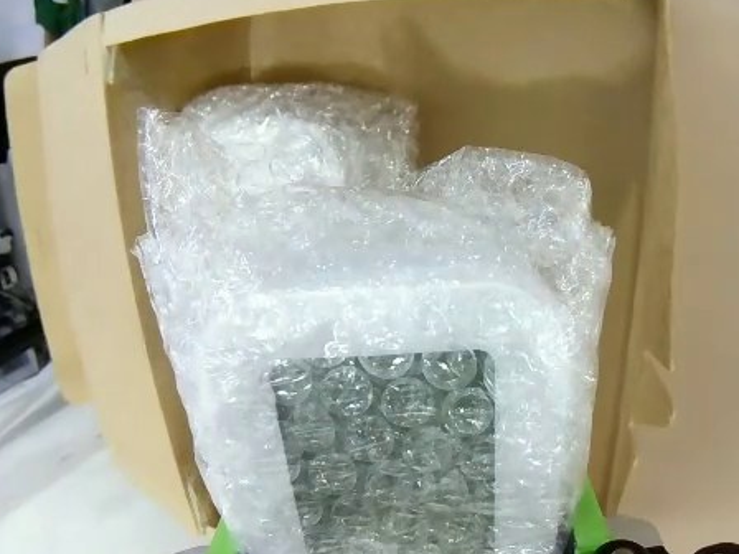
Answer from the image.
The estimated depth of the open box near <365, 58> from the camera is 239 millimetres.
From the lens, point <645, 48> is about 190 millimetres away.
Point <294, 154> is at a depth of 199 millimetres.
